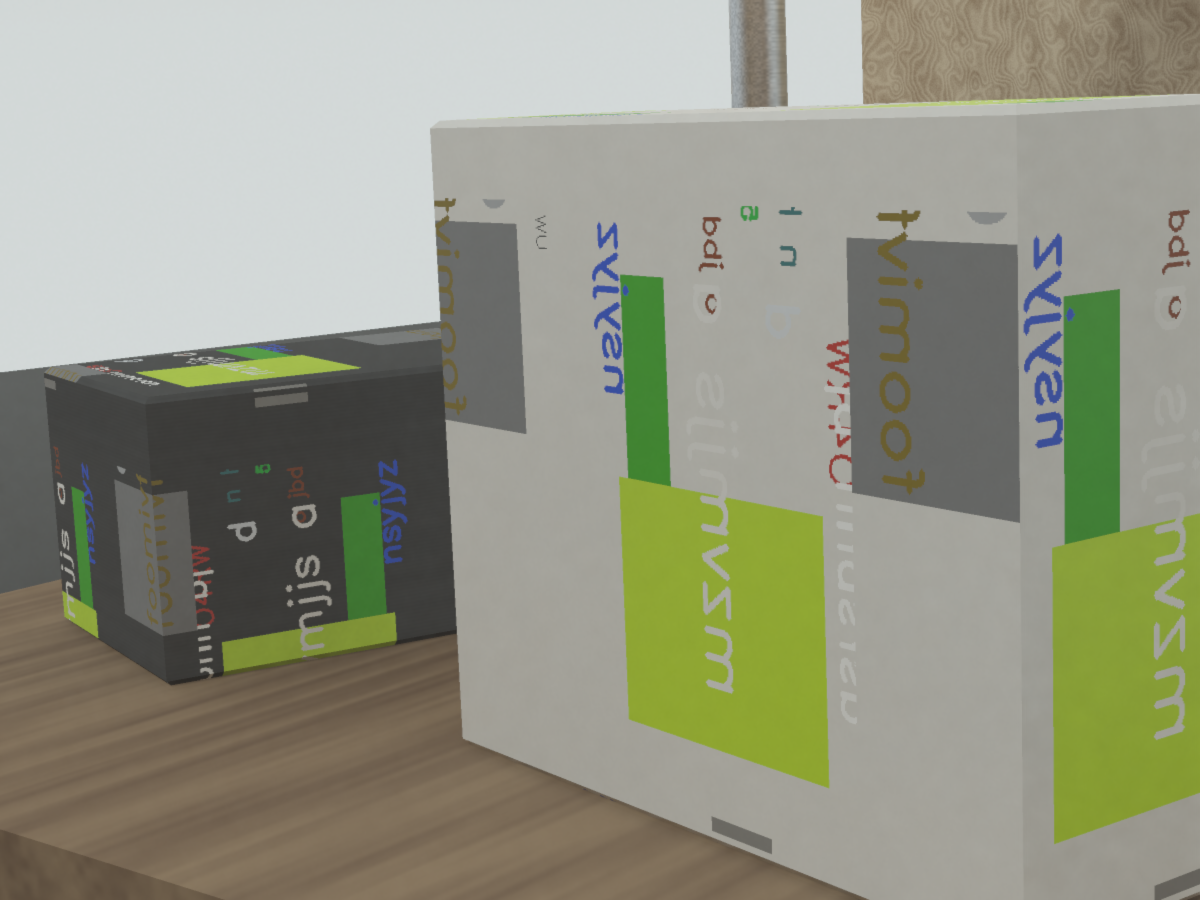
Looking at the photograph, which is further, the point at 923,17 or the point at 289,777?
the point at 923,17

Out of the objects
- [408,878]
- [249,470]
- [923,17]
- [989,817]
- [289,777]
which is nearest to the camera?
[989,817]

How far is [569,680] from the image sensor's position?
22.4 cm

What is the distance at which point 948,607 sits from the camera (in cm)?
17.7

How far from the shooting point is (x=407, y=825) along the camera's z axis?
217 mm

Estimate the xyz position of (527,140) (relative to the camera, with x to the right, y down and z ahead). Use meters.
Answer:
(-0.007, -0.032, 0.217)

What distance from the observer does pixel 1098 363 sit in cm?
17.3

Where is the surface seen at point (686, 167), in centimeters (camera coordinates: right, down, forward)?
(0.8, -2.6, 19.7)

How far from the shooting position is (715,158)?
19.4 cm

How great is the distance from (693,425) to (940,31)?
0.73 metres

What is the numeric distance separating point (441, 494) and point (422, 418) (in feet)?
0.04

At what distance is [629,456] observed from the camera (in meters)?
0.21

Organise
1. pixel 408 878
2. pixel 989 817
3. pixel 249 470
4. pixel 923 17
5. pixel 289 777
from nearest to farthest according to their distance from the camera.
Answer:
pixel 989 817 < pixel 408 878 < pixel 289 777 < pixel 249 470 < pixel 923 17

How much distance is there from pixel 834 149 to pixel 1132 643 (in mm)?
49

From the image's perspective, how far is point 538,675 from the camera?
0.23 m

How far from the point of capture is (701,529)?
0.664 ft

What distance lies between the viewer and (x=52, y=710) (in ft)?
0.87

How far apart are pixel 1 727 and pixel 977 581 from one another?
135 mm

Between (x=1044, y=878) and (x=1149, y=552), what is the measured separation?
2.9 centimetres

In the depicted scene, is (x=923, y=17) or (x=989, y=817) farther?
(x=923, y=17)

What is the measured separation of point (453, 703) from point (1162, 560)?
106 mm

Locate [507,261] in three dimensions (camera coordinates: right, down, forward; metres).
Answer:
(-0.010, -0.020, 0.223)

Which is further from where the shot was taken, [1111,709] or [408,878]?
[408,878]
